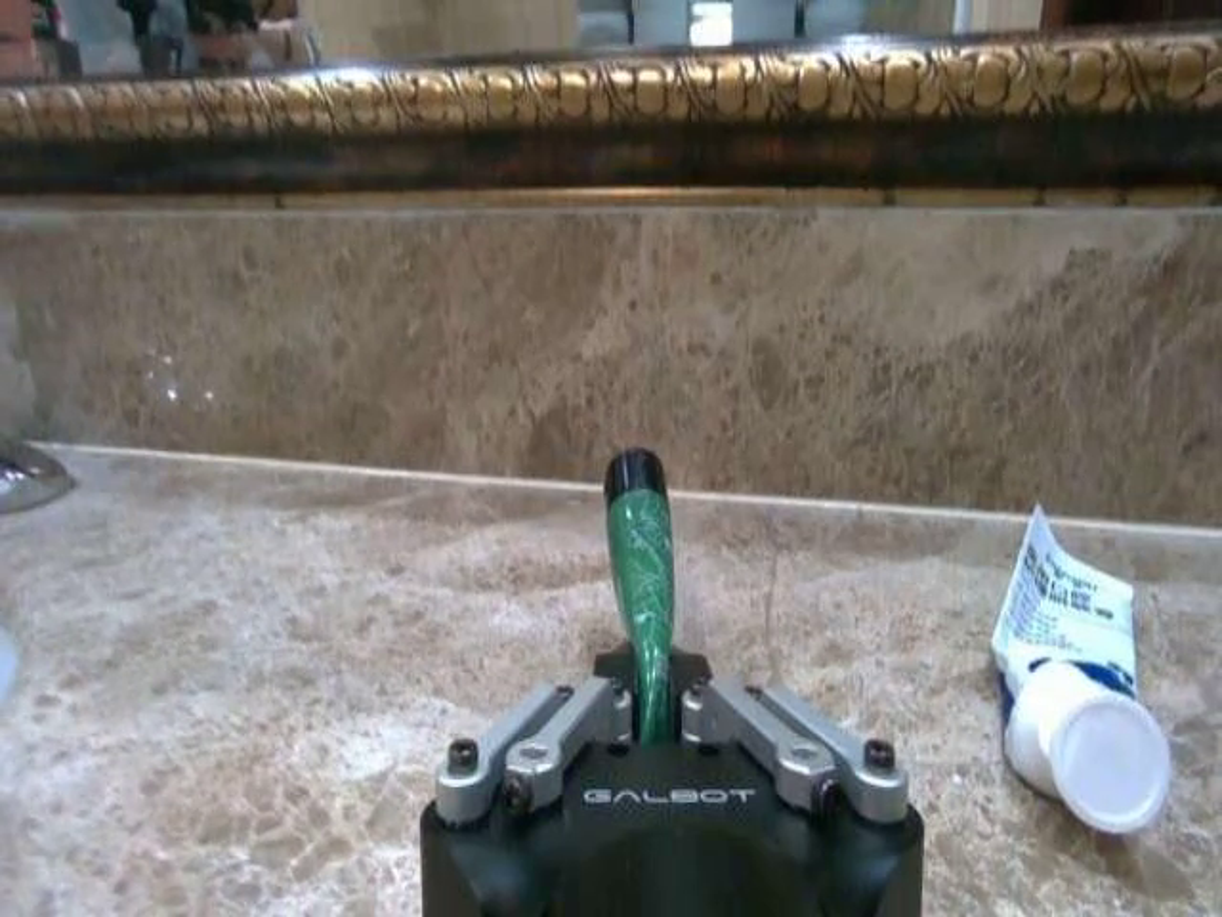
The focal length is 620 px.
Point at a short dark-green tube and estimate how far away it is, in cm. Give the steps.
Position in the image: (640, 575)
Edge pixels: (618, 598), (675, 593)
Span in pixels = √((675 − 618)² + (598 − 593)²) = 57 px
True span ≈ 1.9 cm
Depth = focal length × true span / span in pixels = 620 × 1.9 / 57 = 20.7 cm
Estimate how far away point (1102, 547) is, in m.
0.314
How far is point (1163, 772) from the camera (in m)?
0.164
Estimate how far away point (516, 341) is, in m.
0.366
